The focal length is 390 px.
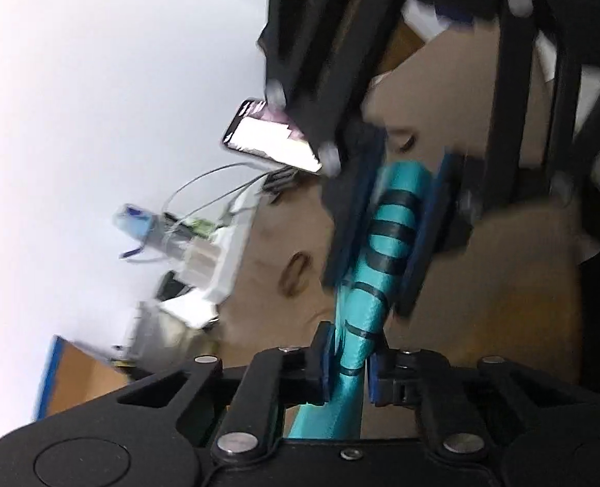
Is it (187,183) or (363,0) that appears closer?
(363,0)

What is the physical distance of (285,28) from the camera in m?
0.10

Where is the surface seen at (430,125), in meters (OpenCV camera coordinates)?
(0.107, -0.099, 0.297)

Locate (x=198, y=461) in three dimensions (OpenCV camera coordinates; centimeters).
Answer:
(-1.8, 3.6, 5.5)

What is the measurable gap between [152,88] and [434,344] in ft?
3.12

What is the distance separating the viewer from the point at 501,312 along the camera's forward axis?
16.6 cm

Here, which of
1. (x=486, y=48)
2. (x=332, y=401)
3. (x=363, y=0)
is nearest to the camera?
(x=363, y=0)

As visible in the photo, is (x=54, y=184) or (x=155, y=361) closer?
(x=155, y=361)

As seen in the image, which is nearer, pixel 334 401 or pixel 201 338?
pixel 334 401

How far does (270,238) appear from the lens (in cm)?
54.9

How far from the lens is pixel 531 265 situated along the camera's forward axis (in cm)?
16.0

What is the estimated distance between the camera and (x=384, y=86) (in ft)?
1.40

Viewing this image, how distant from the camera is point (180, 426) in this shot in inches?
2.65

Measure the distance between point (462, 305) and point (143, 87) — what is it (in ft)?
3.12

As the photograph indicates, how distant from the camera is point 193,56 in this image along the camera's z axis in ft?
3.15

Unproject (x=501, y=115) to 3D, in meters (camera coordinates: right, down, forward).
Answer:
(0.045, -0.029, 0.076)

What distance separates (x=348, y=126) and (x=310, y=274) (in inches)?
10.94

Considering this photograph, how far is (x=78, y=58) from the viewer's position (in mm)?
792

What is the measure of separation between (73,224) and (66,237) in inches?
1.29

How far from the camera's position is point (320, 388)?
0.325 feet

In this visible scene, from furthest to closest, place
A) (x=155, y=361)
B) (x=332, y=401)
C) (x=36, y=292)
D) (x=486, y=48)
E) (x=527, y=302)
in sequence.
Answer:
(x=36, y=292)
(x=155, y=361)
(x=486, y=48)
(x=527, y=302)
(x=332, y=401)

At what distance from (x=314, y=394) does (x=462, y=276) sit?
135 mm

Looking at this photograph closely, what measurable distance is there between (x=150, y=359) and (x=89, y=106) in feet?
2.13
